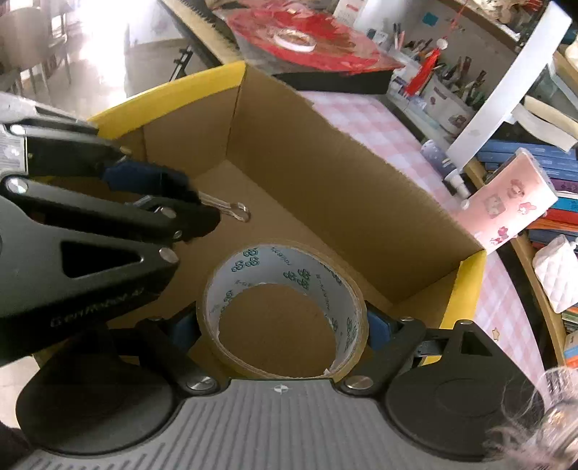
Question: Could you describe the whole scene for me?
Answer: A black gripper holds a round roll over an open brown container with yellow along parts of its rim, and another black mechanical arm reaches in from the left with a thin metal piece near its end. Around it is a cluttered room with a pink checked cloth, a pink cup-like container, a stack of books on the right and a shiny red item in the background.

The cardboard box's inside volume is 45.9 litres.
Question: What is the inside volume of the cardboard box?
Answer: The cardboard box's inside volume is 45.9 litres.

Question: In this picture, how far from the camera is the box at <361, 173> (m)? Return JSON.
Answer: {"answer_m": 0.182}

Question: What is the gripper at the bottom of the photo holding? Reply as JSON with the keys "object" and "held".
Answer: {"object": "roll of tape", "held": true}

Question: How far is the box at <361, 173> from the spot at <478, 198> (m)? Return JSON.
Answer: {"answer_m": 0.233}

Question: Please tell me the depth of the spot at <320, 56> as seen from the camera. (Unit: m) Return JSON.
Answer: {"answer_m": 0.385}

